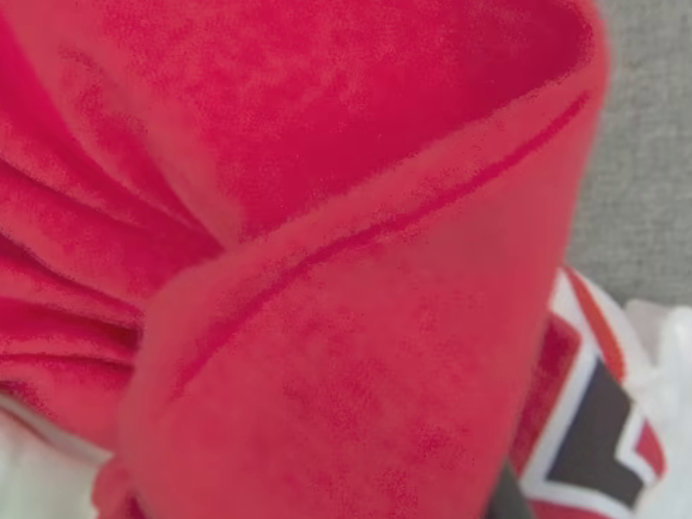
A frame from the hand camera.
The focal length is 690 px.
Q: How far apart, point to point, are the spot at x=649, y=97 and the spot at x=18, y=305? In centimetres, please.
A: 12 centimetres.
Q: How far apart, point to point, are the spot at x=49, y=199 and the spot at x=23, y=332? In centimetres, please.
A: 3 centimetres.
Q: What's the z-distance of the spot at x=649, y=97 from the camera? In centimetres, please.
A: 12 centimetres.
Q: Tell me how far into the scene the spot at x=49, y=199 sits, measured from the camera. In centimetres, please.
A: 12 centimetres.
